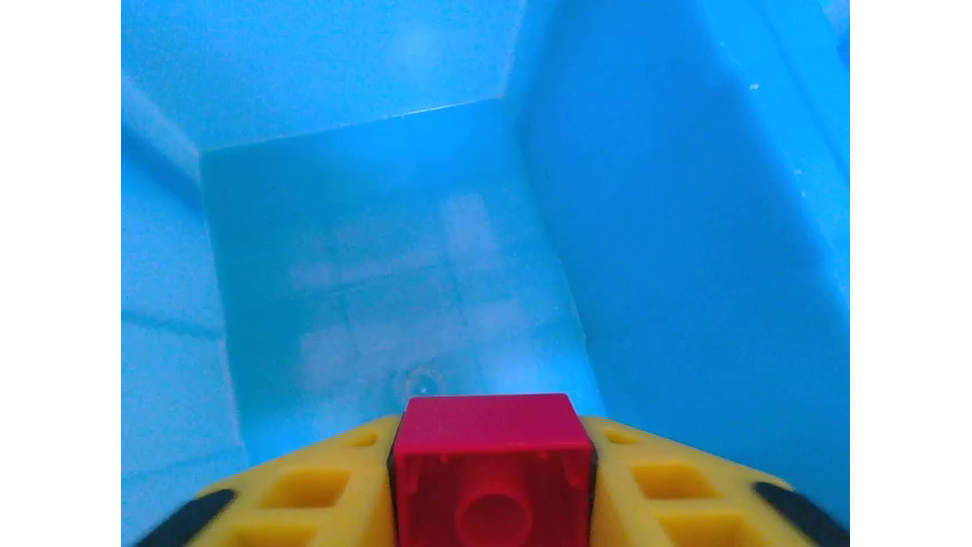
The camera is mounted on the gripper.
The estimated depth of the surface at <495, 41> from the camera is 0.157 m.
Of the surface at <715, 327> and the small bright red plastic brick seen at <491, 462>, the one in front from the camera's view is the small bright red plastic brick seen at <491, 462>.
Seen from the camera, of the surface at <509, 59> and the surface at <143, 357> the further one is the surface at <509, 59>.
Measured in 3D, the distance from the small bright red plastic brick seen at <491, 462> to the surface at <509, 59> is 0.146 m.
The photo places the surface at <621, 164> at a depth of 0.118 m.
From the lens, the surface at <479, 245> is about 0.177 m away.
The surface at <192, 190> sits 0.162 m from the camera.
